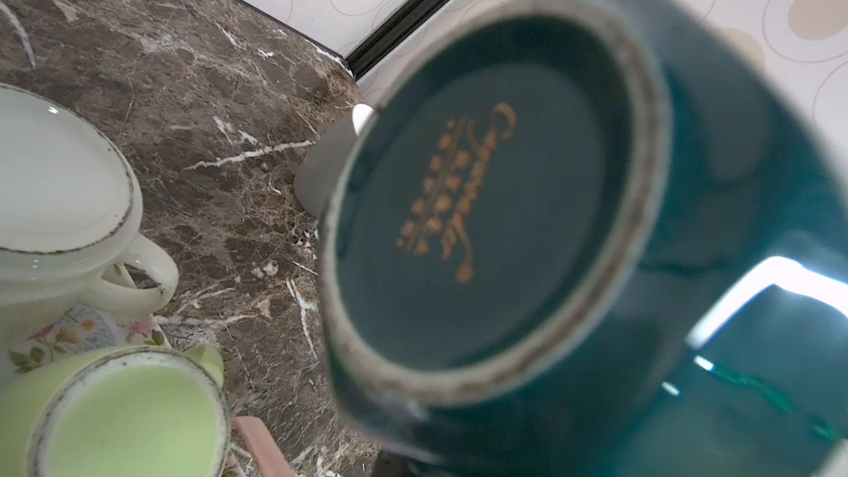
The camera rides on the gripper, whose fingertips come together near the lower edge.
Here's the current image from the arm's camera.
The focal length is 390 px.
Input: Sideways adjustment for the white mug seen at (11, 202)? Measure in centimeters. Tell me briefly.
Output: Just about 14.9 cm left.
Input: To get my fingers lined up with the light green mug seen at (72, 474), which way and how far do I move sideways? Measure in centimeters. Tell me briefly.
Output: From here, 9.9 cm left.
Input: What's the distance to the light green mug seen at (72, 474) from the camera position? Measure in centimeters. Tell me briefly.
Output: Roughly 10.7 cm from the viewpoint.
